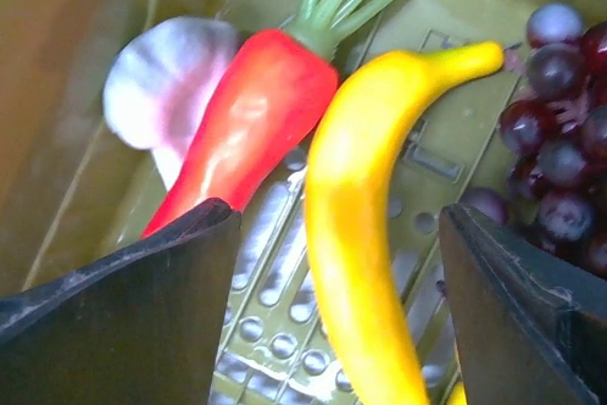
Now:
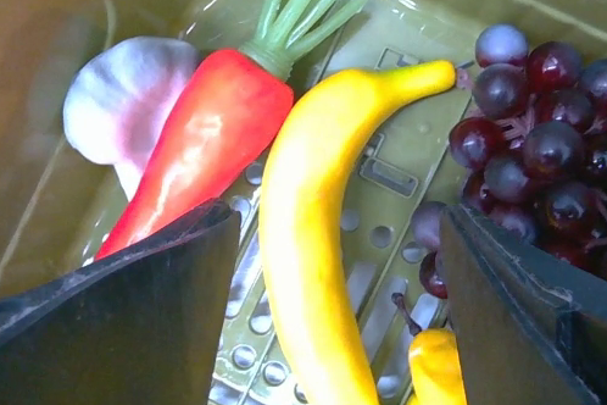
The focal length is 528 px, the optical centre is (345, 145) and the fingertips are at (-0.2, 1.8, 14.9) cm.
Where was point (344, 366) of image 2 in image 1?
[390, 356]
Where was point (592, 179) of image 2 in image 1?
out of view
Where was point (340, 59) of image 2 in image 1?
[382, 40]
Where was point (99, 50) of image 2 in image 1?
[140, 30]
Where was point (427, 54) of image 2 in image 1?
[473, 35]
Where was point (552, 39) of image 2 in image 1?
out of view
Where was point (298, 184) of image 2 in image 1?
[343, 169]
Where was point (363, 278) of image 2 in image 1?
[406, 266]
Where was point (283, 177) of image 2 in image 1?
[328, 162]
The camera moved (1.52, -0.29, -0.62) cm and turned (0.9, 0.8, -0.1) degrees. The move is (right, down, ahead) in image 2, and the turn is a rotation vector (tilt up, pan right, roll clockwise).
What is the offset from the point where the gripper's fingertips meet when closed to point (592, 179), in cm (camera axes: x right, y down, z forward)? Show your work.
Match in image 1: out of view, so can't triangulate
Estimated depth ~ 18.6 cm
Right of the camera = (x - centre x) * depth / focal length = (592 - 345) * 18.6 / 528 = 8.7 cm
Down from the camera = (y - centre y) * depth / focal length = (179 - 145) * 18.6 / 528 = 1.2 cm
From the fingertips = (right, down, depth) - fingertips = (8.7, 1.2, 18.6) - (-0.2, 1.8, 14.9) = (8.9, -0.6, 3.7) cm
Between the fingers? no
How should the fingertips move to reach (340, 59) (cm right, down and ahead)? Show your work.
Match in image 1: (382, 40)
Lens distortion: small
With the camera's turn undone = (382, 40) rotated by (-0.9, -0.8, 0.1) degrees = (375, 49)
Shift in x = 375 - 340 = 35 px
Pixels from centre = 375 - 345 = 30 px
Depth = (focal length * move right - pixels from centre * move ahead) / shift = (528 * 1.52 - 30 * (-0.62)) / 35 = (802.56 - (-18.6)) / 35 = 821.16 / 35 = 23.5 cm
Right of the camera = (x - centre x) * depth / focal length = (340 - 345) * 23.5 / 528 = -0.2 cm
Down from the camera = (y - centre y) * depth / focal length = (59 - 145) * 23.5 / 528 = -3.8 cm
From the fingertips = (right, down, depth) - fingertips = (-0.2, -3.8, 23.5) - (-0.2, 1.8, 14.9) = (0.0, -5.6, 8.6) cm
Between the fingers? no
